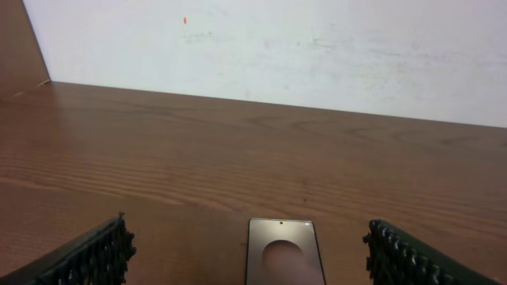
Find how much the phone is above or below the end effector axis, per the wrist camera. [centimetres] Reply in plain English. 15.6 centimeters down in the wrist view.
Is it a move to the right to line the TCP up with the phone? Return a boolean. true
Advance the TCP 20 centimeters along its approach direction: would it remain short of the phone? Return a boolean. false
